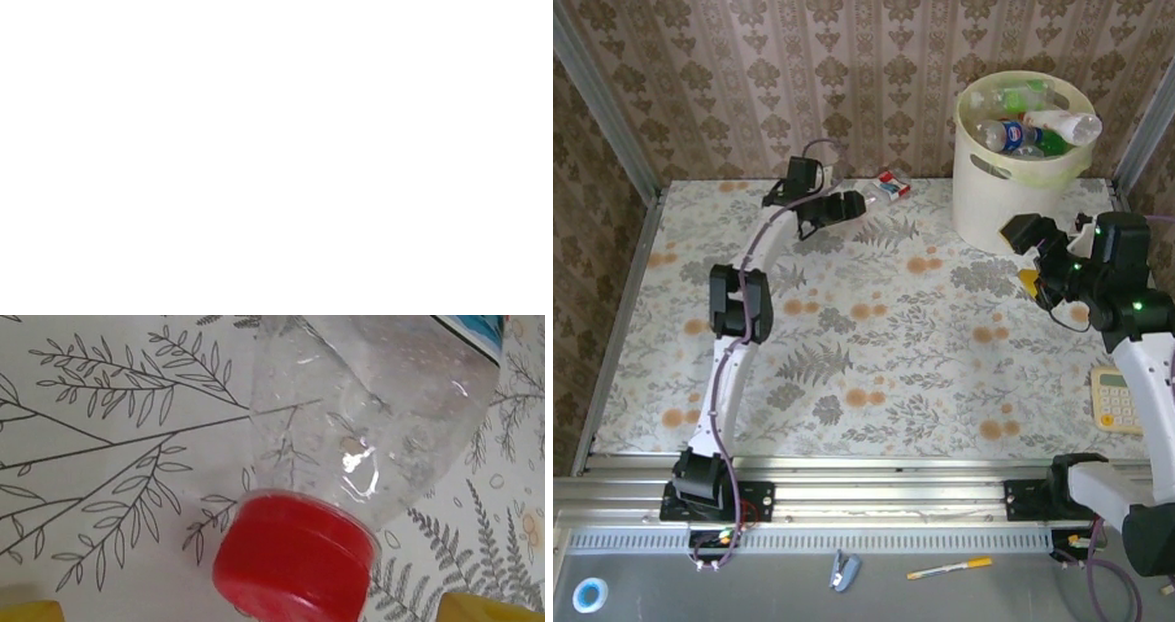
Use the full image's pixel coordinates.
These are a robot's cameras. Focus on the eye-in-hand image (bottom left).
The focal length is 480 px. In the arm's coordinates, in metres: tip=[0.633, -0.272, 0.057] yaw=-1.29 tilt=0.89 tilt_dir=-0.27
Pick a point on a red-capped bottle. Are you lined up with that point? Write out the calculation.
Red-capped bottle: at (382, 384)
Going straight down, the gripper lands at: (186, 613)
Error right in the picture: about 0.035 m
Error up in the picture: about 0.054 m
Picture right, in the arm's axes = (cos(yaw), sin(yaw)) = (cos(-1.29), sin(-1.29)) = (0.277, -0.961)
Picture up, in the arm's axes = (-sin(yaw), cos(yaw)) = (0.961, 0.277)
Move = error right * picture right + error up * picture up = 0.035 * (0.277, -0.961) + 0.054 * (0.961, 0.277) = (0.062, -0.019) m
Target = tip + move = (0.633, -0.272) + (0.062, -0.019) = (0.695, -0.291) m
Distance to move = sqrt(0.062^2 + (-0.019)^2) = 0.065 m
Lined up (within 0.02 m)? 0.065 >= 0.02, so no
